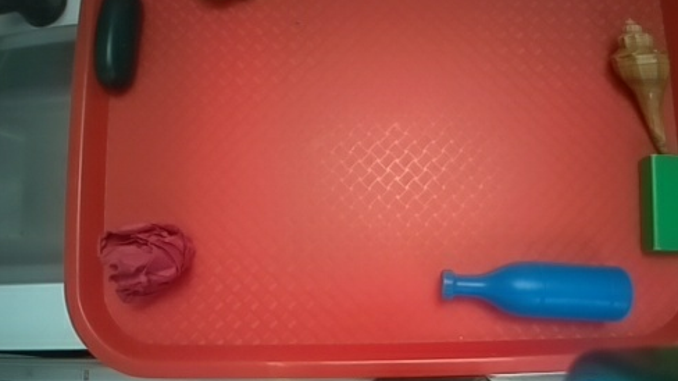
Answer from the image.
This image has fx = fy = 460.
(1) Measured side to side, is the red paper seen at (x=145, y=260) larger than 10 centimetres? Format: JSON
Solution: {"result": false}
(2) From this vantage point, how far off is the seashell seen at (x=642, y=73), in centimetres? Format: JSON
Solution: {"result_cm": 29.1}
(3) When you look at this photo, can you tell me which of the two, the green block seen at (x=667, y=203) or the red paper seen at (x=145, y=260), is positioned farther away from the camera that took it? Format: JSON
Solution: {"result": "green block"}
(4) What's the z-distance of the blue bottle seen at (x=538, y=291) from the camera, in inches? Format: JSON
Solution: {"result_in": 10.8}
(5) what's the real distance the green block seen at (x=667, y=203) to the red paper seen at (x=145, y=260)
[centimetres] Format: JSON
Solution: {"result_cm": 31.7}
